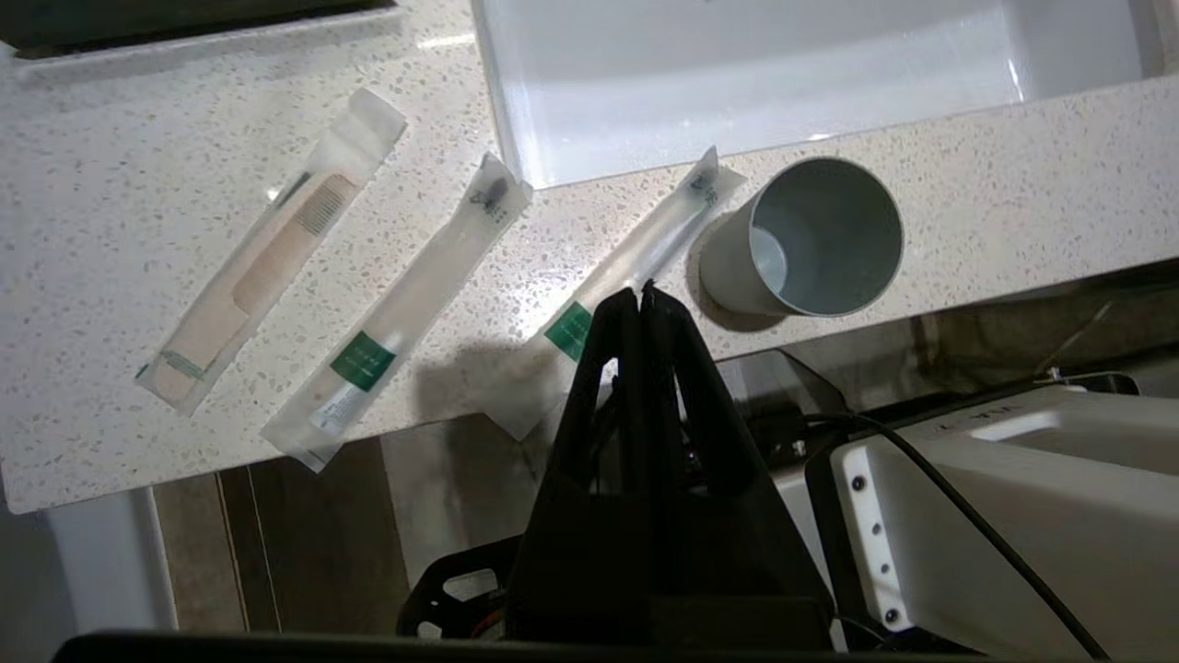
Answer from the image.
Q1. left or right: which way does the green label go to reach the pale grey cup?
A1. Right

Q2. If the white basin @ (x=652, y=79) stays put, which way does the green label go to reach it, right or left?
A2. Right

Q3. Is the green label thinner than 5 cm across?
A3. Yep

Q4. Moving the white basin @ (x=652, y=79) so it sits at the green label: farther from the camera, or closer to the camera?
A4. Closer

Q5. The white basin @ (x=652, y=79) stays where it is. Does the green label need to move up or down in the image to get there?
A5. Up

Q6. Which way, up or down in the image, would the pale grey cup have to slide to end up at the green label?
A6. Down

